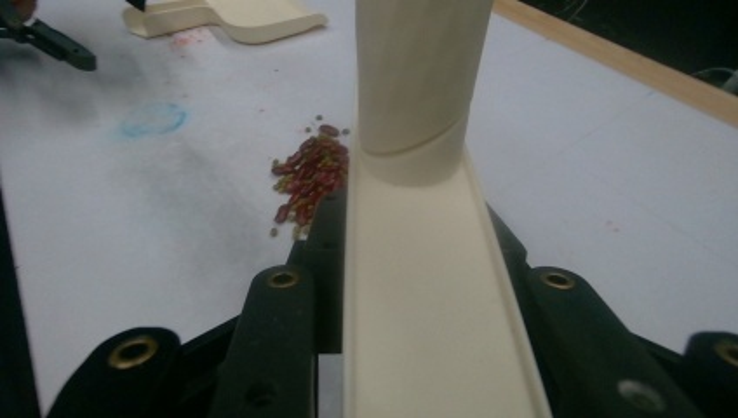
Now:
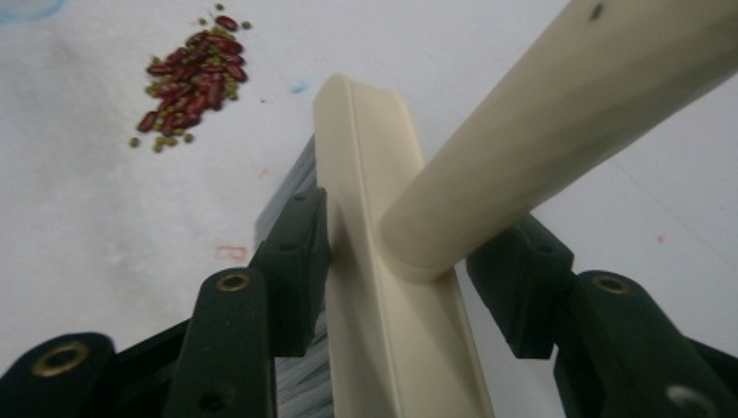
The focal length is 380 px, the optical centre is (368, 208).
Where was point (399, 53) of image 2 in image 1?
[478, 150]
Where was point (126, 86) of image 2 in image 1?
[253, 184]
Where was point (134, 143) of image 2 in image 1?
[274, 233]
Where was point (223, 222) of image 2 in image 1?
hidden
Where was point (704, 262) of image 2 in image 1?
out of view
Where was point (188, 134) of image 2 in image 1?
hidden
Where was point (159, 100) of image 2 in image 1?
[286, 195]
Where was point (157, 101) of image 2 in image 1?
[286, 197]
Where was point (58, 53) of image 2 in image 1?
[188, 159]
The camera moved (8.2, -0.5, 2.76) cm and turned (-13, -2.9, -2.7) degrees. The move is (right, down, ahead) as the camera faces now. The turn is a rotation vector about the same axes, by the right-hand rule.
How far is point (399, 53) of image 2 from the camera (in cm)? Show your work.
Match in image 1: (478, 150)
Lens distortion: small
Corrected for the turn = (478, 150) rotated by (13, 2.9, 2.7) degrees = (512, 61)
Parallax in x = 512 - 399 = 113 px
Pixels from centre = 512 - 368 = 144 px
Depth = (focal length * move right - pixels from centre * move ahead) / parallax = (380 * 8.2 - 144 * 2.76) / 113 = (3116 - 397.44) / 113 = 2718.56 / 113 = 24.1 cm
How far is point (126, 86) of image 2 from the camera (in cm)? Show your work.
Match in image 1: (253, 184)
Lens distortion: small
Corrected for the turn = (253, 184) rotated by (13, 2.9, 2.7) degrees = (273, 90)
Parallax in x = 273 - 126 = 147 px
Pixels from centre = 273 - 368 = -95 px
Depth = (focal length * move right - pixels from centre * move ahead) / parallax = (380 * 8.2 - (-95) * 2.76) / 147 = (3116 - (-262.2)) / 147 = 3378.2 / 147 = 23.0 cm
